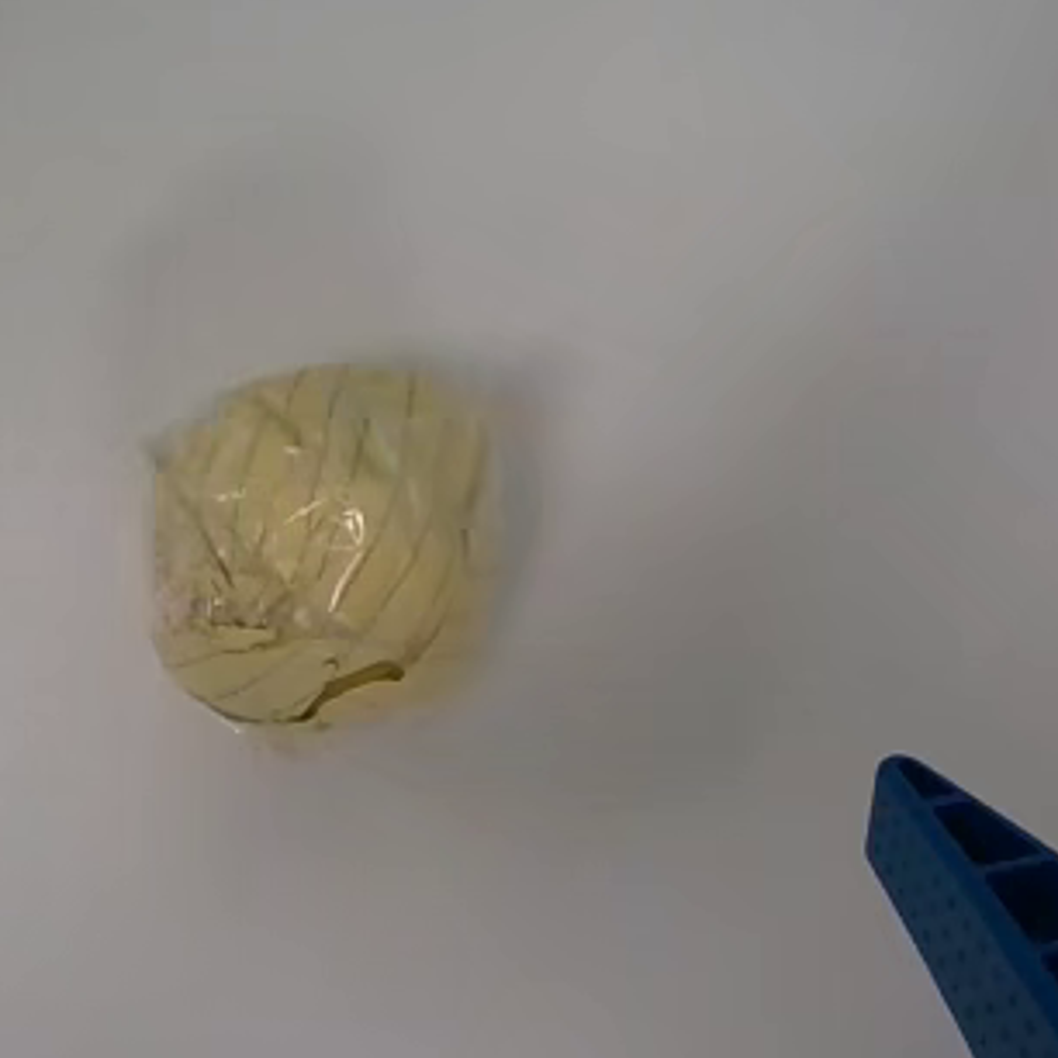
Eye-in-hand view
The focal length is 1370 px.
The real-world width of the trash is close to 6.0 cm.
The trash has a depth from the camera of 22.3 cm.
